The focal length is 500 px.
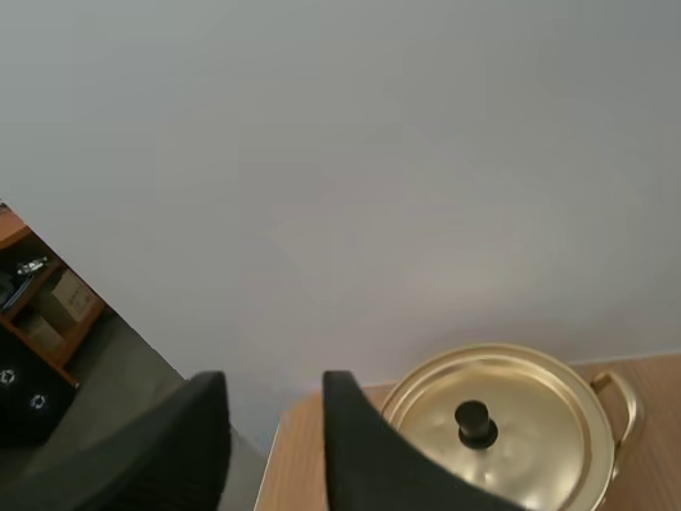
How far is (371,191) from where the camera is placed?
371 millimetres

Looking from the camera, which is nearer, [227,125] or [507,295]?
[227,125]

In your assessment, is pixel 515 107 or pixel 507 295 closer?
pixel 515 107

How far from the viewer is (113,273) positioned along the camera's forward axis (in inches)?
18.76

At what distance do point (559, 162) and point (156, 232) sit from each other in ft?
1.055

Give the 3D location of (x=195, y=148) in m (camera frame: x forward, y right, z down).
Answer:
(0.365, -0.106, -0.078)

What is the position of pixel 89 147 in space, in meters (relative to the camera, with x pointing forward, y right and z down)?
(0.378, -0.192, -0.083)

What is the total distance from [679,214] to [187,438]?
36.8 cm

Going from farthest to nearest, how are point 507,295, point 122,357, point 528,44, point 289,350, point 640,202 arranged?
point 122,357
point 289,350
point 507,295
point 640,202
point 528,44

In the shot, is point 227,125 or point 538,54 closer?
point 538,54

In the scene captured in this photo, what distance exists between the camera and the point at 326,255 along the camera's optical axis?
1.384ft

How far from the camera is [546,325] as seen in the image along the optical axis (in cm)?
43.7

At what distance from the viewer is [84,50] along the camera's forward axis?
1.068 ft

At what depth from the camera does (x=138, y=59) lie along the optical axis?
0.324m

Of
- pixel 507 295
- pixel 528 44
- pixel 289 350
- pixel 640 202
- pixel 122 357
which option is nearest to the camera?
pixel 528 44

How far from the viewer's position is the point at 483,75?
30.2 centimetres

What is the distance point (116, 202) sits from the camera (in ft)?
1.355

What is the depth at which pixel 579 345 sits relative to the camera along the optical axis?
447 millimetres

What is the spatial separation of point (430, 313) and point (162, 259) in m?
0.248

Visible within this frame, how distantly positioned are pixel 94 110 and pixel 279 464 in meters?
0.371

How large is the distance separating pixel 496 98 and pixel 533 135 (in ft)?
0.121

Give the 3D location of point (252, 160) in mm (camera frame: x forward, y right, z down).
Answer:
(365, -64, -69)

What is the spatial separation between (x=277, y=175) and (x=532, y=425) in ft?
0.848
